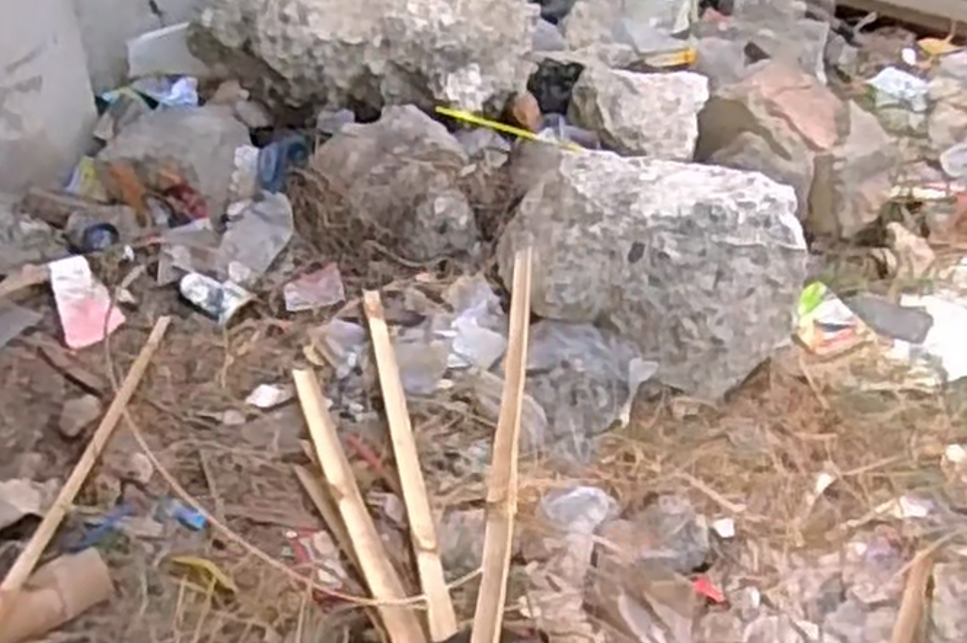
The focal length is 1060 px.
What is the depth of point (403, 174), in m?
1.357
